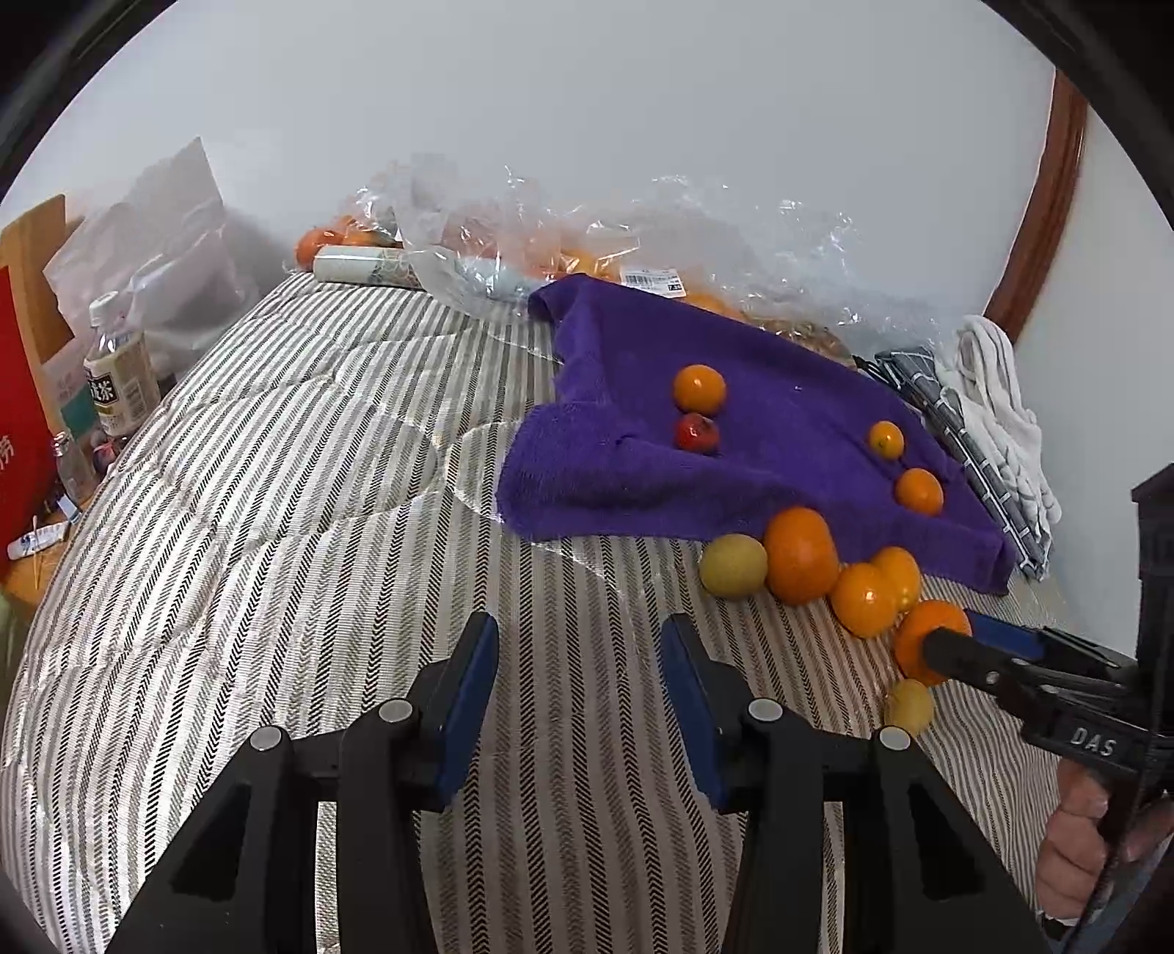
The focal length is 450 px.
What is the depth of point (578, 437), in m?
0.156
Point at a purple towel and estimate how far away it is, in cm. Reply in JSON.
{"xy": [771, 448], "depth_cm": 25.8}
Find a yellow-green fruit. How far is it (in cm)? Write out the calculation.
Position in the image: (732, 563)
Edge pixels: (733, 534), (733, 599)
Apparent size = 599 - 534 = 65 px
Actual size ~ 2.5 cm
Distance from the camera = focal length * actual size / apparent size = 450 * 2.5 / 65 = 17.3 cm
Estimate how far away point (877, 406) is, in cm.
35.0
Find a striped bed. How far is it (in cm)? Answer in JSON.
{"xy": [294, 529], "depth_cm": 14.1}
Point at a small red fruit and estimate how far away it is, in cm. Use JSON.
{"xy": [695, 431], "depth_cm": 21.2}
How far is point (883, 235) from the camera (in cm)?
40.1
